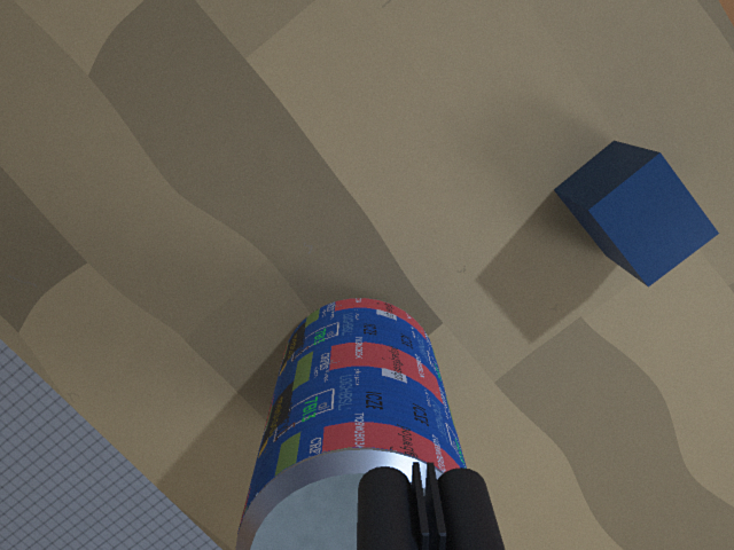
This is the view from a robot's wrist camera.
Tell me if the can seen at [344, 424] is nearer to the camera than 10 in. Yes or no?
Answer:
Yes.
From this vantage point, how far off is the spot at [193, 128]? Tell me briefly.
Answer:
I'd estimate 9.9 in.
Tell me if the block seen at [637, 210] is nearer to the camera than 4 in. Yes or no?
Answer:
No.
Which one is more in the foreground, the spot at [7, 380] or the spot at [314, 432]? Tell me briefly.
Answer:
It looks like the spot at [314, 432] is nearer.
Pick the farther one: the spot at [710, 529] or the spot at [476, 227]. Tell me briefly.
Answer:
The spot at [710, 529] is farther.
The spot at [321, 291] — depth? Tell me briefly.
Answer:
The spot at [321, 291] sits about 10.7 in away.
